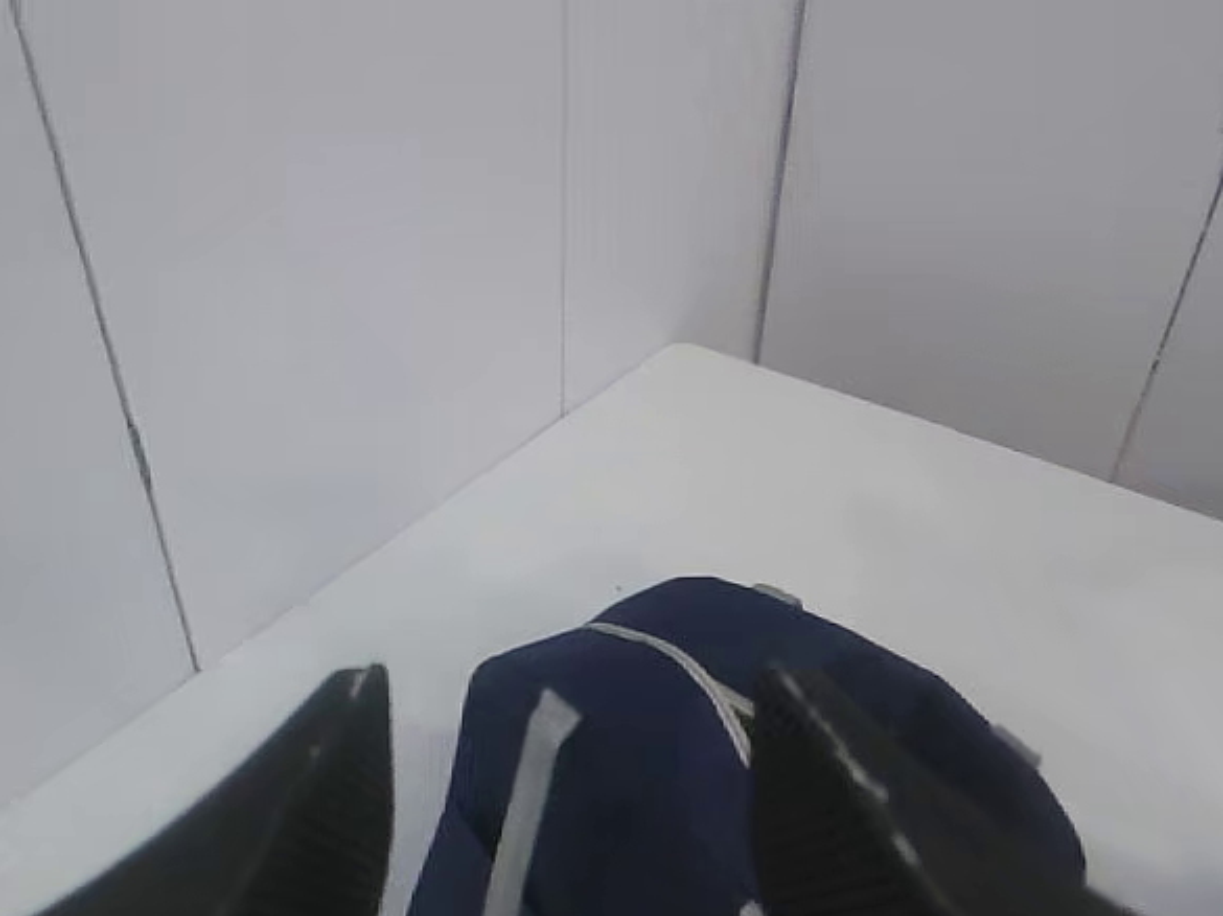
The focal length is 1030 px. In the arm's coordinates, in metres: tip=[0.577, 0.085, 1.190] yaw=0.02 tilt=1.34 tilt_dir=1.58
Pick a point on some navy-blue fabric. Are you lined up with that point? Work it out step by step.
Navy-blue fabric: pixel (640, 883)
Spot straight below the gripper: below the image
Offset right in the image: about 0.030 m
Offset up in the image: about 0.118 m
Image right, in the arm's axes = (cos(yaw), sin(yaw)) = (cos(0.02), sin(0.02)) = (1.000, 0.020)
Image up, in the arm's axes = (-sin(yaw), cos(yaw)) = (-0.020, 1.000)
Move = offset right * image right + offset up * image up = 0.030 * (1.000, 0.020) + 0.118 * (-0.020, 1.000) = (0.028, 0.119) m
New position = tip + move = (0.577, 0.085) + (0.028, 0.119) = (0.605, 0.204) m
Length of the move = sqrt(0.028^2 + 0.119^2) = 0.122 m
Lined up (within 0.02 m)? 0.122 >= 0.02, so no
